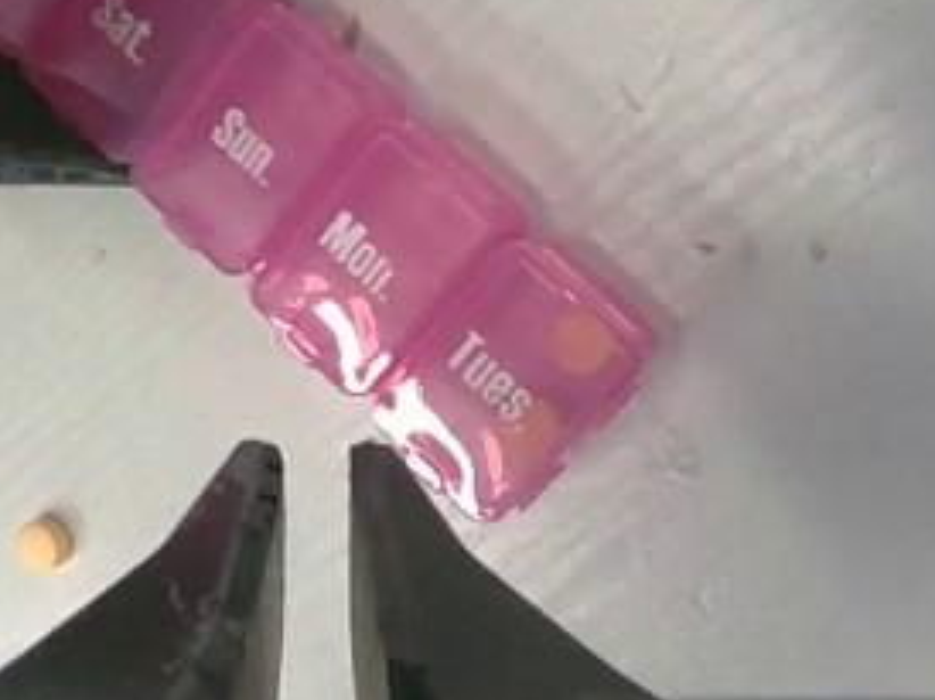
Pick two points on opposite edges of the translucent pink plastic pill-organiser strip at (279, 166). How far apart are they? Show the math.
Actual span ~ 4.1 cm
Endpoints: (198, 250), (374, 69)
Span in the image = sqrt((374 - 198)**2 + (250 - 69)**2) = 252 px
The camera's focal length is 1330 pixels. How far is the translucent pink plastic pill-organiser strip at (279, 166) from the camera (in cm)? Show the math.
Distance from the camera = focal length * actual span / span in the image = 1330 * 4.1 / 252 = 21.6 cm
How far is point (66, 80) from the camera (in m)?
0.23
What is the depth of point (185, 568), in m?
0.10
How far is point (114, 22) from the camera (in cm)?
22.3
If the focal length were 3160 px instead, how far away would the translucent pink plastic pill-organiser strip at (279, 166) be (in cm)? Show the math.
Distance from the camera = focal length * actual span / span in the image = 3160 * 4.1 / 252 = 51.4 cm
